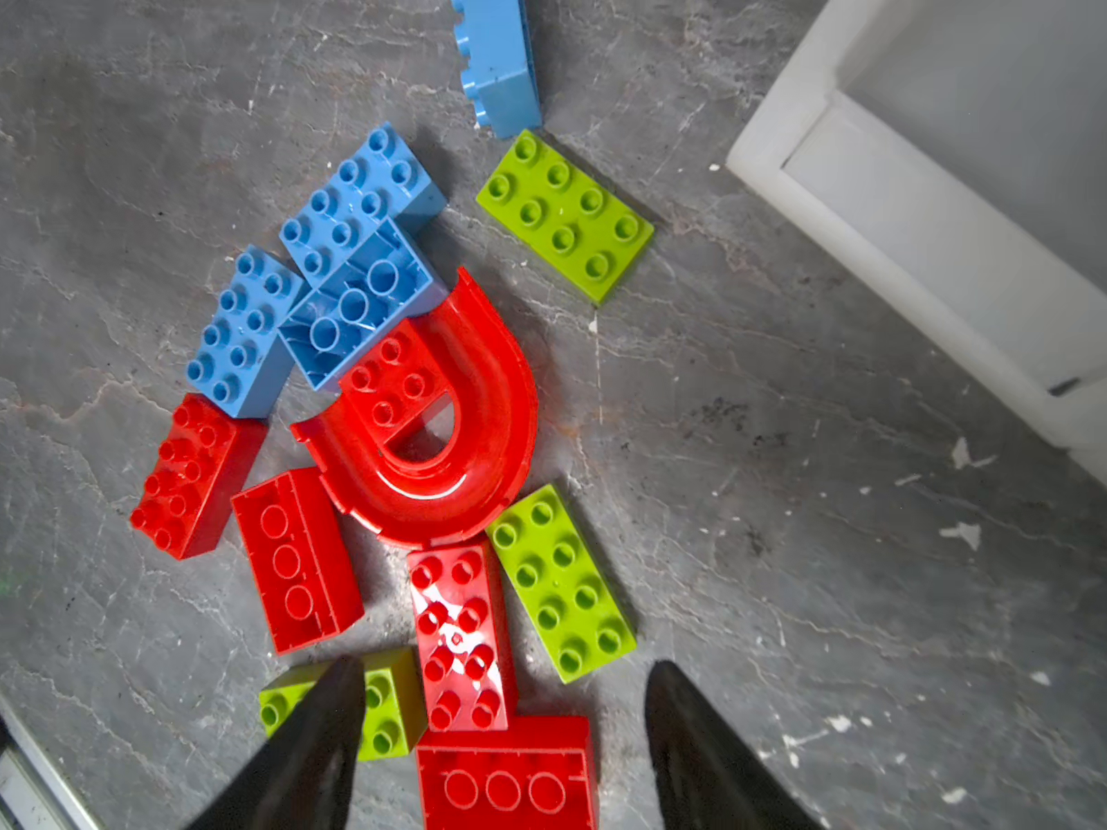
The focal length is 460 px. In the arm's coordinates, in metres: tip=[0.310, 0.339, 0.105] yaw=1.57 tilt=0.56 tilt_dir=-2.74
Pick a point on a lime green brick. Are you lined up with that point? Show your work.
Lime green brick: at (394, 696)
Going straight down, the gripper lands at: (555, 567)
Offset right in the image ≈ -0.064 m
Offset up in the image ≈ -0.050 m
Image right, in the arm's axes = (cos(yaw), sin(yaw)) = (cos(1.57), sin(1.57)) = (0.001, 1.000)
Image up, in the arm's axes = (-sin(yaw), cos(yaw)) = (-1.000, 0.001)
Move = offset right × image right + offset up × image up = -0.064 × (0.001, 1.000) + (-0.050) × (-1.000, 0.001) = (0.050, -0.064) m
New position = tip + move = (0.310, 0.339) + (0.050, -0.064) = (0.360, 0.275) m
Length of the move = √(0.050² + (-0.064)²) = 0.081 m
Lined up (within 0.02 m)? 0.081 ≥ 0.02, so no
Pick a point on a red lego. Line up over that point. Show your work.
Red lego: at (209, 447)
Going straight down, the gripper lands at: (555, 567)
Offset right in the image ≈ -0.147 m
Offset up in the image ≈ 0.042 m
Image right, in the arm's axes = (cos(yaw), sin(yaw)) = (cos(1.57), sin(1.57)) = (0.001, 1.000)
Image up, in the arm's axes = (-sin(yaw), cos(yaw)) = (-1.000, 0.001)
Move = offset right × image right + offset up × image up = -0.147 × (0.001, 1.000) + 0.042 × (-1.000, 0.001) = (-0.042, -0.147) m
New position = tip + move = (0.310, 0.339) + (-0.042, -0.147) = (0.268, 0.192) m
Length of the move = √((-0.042)² + (-0.147)²) = 0.153 m
Lined up before moving (within 0.02 m)? 0.153 ≥ 0.02, so no
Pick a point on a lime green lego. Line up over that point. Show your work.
Lime green lego: at (578, 226)
Going straight down, the gripper lands at: (555, 567)
Offset right in the image ≈ 0.010 m
Offset up in the image ≈ 0.120 m
Image right, in the arm's axes = (cos(yaw), sin(yaw)) = (cos(1.57), sin(1.57)) = (0.001, 1.000)
Image up, in the arm's axes = (-sin(yaw), cos(yaw)) = (-1.000, 0.001)
Move = offset right × image right + offset up × image up = 0.010 × (0.001, 1.000) + 0.120 × (-1.000, 0.001) = (-0.120, 0.010) m
New position = tip + move = (0.310, 0.339) + (-0.120, 0.010) = (0.190, 0.349) m
Length of the move = √((-0.120)² + 0.010²) = 0.120 m
Lined up before moving (within 0.02 m)? 0.120 ≥ 0.02, so no
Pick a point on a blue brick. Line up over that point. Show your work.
Blue brick: at (241, 364)
Going straight down, the gripper lands at: (555, 567)
Offset right in the image ≈ -0.130 m
Offset up in the image ≈ 0.075 m
Image right, in the arm's axes = (cos(yaw), sin(yaw)) = (cos(1.57), sin(1.57)) = (0.001, 1.000)
Image up, in the arm's axes = (-sin(yaw), cos(yaw)) = (-1.000, 0.001)
Move = offset right × image right + offset up × image up = -0.130 × (0.001, 1.000) + 0.075 × (-1.000, 0.001) = (-0.075, -0.130) m
New position = tip + move = (0.310, 0.339) + (-0.075, -0.130) = (0.235, 0.209) m
Length of the move = √((-0.075)² + (-0.130)²) = 0.150 m
Lined up before moving (within 0.02 m)? 0.150 ≥ 0.02, so no
